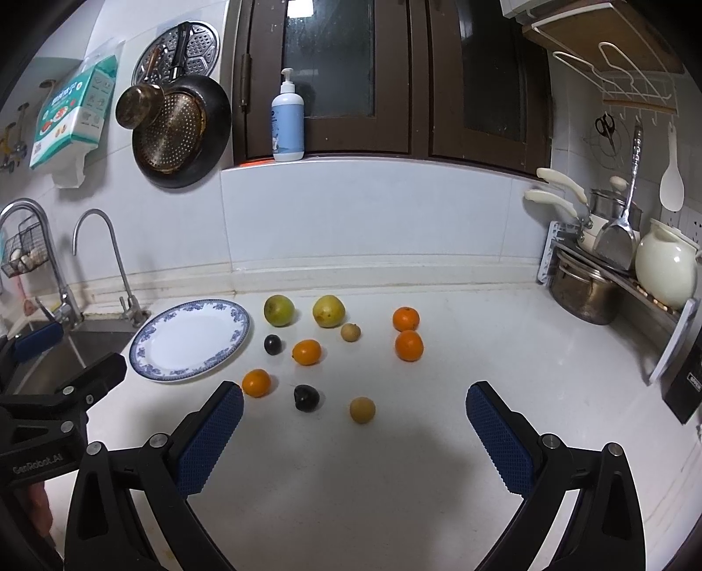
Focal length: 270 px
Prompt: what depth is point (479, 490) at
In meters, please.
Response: Point (479, 490) sits about 0.183 meters away.

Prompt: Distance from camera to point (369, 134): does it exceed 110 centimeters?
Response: no

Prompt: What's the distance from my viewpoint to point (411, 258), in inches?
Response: It's about 20.8 inches away.

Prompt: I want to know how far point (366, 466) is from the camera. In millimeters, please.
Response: 217 millimeters from the camera.

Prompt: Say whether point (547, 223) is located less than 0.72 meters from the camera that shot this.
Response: yes

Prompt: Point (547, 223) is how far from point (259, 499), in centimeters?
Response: I'd say 73.2 centimeters.

